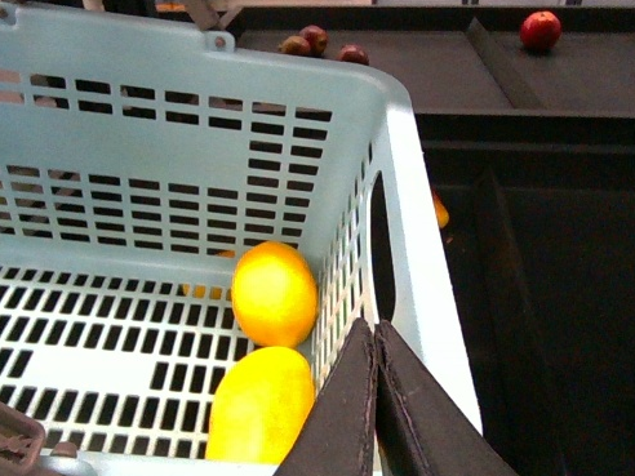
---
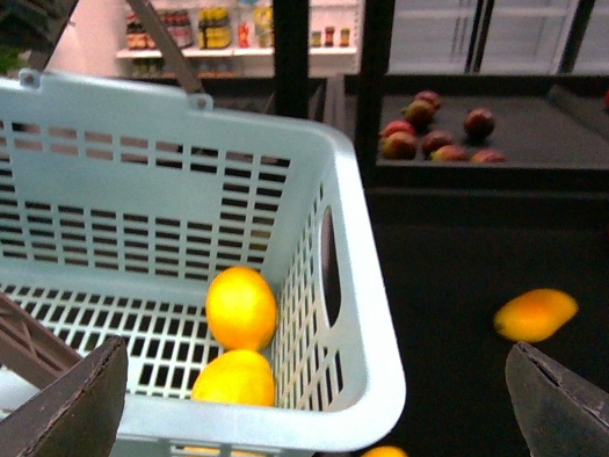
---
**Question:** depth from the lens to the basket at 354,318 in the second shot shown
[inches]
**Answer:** 9.5

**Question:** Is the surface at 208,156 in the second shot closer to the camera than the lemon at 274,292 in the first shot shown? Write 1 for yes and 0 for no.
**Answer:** 0

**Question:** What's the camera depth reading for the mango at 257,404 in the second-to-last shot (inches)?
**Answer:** 12.3

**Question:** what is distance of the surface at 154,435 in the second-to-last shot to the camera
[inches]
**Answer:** 13.2

